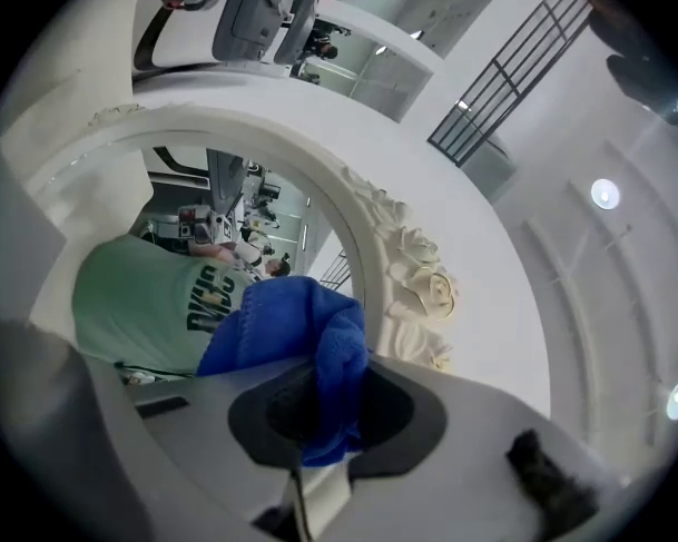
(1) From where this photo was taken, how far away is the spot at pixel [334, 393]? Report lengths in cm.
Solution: Estimated at 8 cm.
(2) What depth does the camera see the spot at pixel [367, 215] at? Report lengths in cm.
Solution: Maybe 18 cm.
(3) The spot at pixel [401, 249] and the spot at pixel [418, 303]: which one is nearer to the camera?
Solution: Pretty sure it's the spot at pixel [418, 303].
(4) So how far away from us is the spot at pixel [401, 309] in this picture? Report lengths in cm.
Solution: It's about 13 cm away.
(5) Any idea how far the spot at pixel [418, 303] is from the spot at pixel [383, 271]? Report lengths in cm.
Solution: About 4 cm apart.
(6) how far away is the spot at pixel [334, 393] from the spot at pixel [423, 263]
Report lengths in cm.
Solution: Close to 14 cm.
